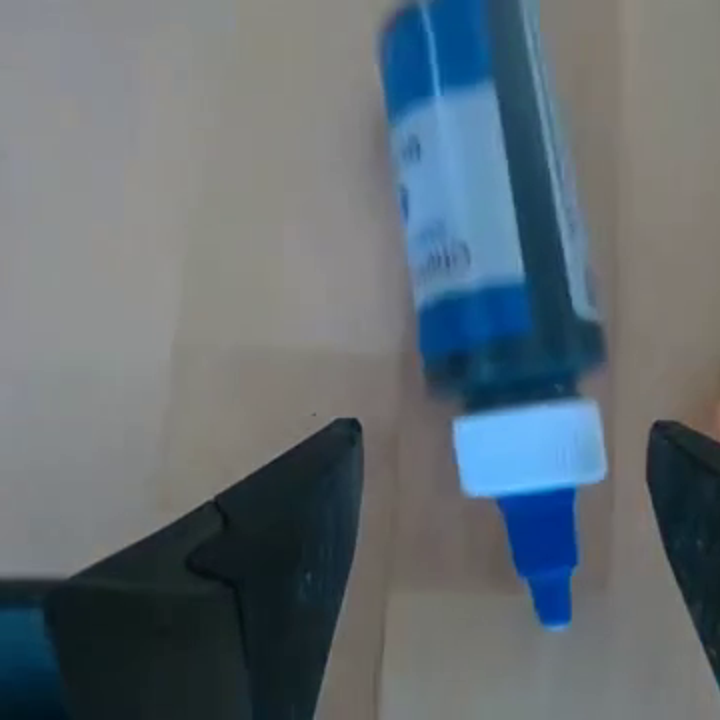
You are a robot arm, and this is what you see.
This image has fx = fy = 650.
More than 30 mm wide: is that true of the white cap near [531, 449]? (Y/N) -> N
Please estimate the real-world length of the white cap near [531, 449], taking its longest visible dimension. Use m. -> approximately 0.026 m
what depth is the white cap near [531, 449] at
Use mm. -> approximately 112 mm
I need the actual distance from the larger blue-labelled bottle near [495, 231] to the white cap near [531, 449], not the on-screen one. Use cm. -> approximately 3.9 cm
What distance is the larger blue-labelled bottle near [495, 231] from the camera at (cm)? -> approximately 11.5 cm
